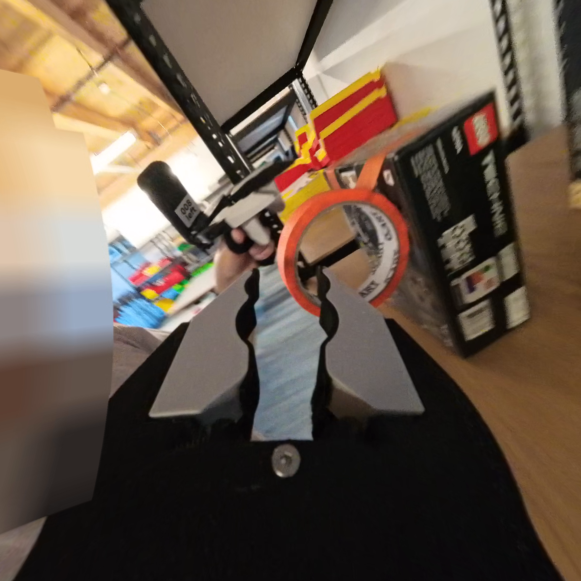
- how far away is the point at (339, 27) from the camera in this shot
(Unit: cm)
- 96.0 centimetres
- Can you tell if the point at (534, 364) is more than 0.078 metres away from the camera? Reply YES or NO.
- YES
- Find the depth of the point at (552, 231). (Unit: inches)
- 11.0 inches
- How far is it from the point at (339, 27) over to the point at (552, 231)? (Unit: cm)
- 118.6 centimetres
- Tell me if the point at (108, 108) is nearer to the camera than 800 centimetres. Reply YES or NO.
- YES
